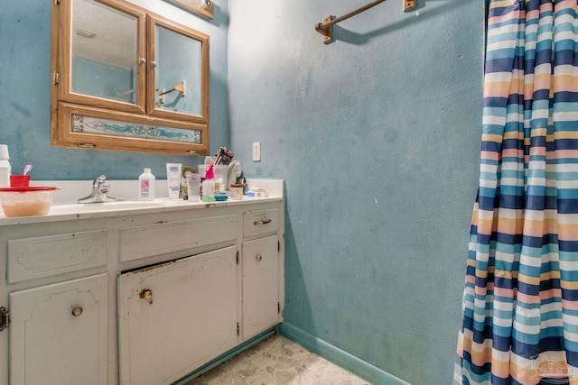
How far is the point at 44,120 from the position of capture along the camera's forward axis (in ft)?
3.79

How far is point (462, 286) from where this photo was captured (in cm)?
97

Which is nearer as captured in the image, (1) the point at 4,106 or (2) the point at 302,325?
(1) the point at 4,106

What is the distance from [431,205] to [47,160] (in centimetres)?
160

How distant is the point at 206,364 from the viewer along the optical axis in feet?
4.14

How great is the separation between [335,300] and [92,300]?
3.28 feet

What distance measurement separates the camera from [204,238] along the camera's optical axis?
3.87 feet

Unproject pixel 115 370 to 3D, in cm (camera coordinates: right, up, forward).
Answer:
(-60, -61, 93)

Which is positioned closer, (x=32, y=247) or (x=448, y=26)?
(x=32, y=247)

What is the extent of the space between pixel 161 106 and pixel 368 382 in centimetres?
172

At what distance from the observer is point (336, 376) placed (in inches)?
48.9

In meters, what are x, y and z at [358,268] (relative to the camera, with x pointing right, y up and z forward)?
(0.32, -0.35, 1.25)

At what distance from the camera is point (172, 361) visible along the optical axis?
1074mm

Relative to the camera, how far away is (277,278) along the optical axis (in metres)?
1.54

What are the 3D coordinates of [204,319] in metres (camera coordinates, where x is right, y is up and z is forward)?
(-0.37, -0.55, 1.18)

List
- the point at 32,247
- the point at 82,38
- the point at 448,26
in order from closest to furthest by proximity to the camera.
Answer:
the point at 32,247
the point at 448,26
the point at 82,38

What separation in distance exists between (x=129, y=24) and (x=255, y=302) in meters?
1.56

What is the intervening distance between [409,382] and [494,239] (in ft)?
2.26

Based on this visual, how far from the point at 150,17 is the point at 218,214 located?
112 centimetres

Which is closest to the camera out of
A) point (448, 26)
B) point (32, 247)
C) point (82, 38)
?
point (32, 247)

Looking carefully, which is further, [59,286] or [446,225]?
[446,225]

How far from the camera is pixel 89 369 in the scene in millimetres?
872

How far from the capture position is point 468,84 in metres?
0.94
